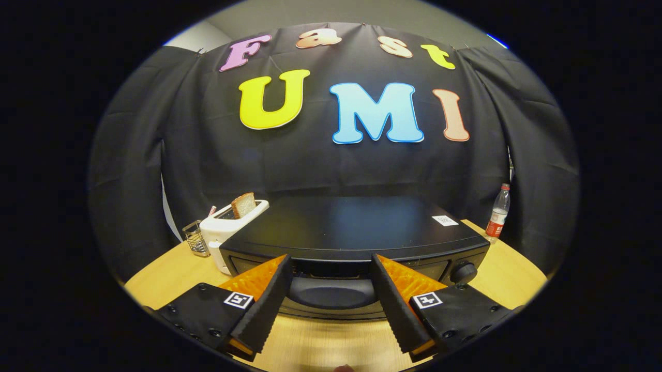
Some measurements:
**Question:** From the camera, how far is the point at (199, 139)? Reply in plain English.
**Answer:** Approximately 53.6 cm.

**Question:** From this vantage point, how far off is the oven located at (351, 227)? Reply in plain English.
**Answer:** Roughly 21.6 cm.

**Question:** Which of the point at (320, 181) and the point at (319, 204) is at the greater distance from the camera? Reply in plain English.
**Answer:** It's the point at (320, 181).

**Question:** Let me check the distance from the point at (320, 181) to the oven located at (351, 227). Reply in plain English.
**Answer:** Roughly 41.7 cm.

**Question:** So how far away from us is the point at (307, 114) in this picture? Reply in plain English.
**Answer:** Approximately 56.9 cm.

